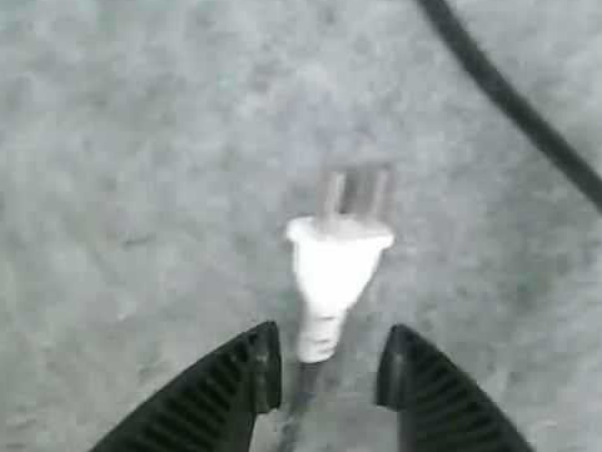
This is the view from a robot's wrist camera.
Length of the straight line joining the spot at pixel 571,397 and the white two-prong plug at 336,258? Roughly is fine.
Close to 4 inches.
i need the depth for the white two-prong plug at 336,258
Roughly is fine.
It's roughly 5 inches from the lens.
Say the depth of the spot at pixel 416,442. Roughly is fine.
Maybe 4 inches.
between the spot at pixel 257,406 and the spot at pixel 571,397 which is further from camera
Farther: the spot at pixel 571,397
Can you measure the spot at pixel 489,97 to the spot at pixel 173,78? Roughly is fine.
My estimate is 3 inches.
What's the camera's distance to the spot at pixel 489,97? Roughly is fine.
Its depth is about 5 inches.
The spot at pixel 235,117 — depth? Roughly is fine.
About 5 inches from the camera.
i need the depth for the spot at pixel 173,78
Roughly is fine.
It's about 5 inches away.
